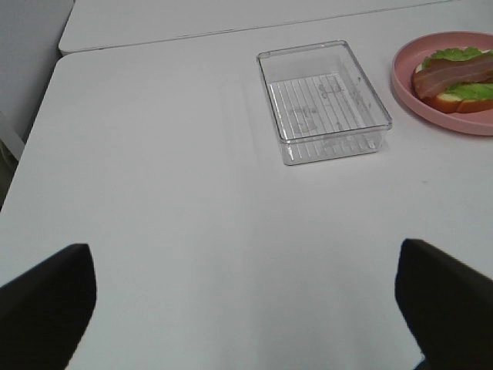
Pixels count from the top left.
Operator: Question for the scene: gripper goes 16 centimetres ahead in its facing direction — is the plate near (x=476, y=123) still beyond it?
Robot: Yes.
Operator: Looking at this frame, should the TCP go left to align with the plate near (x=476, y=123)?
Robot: No.
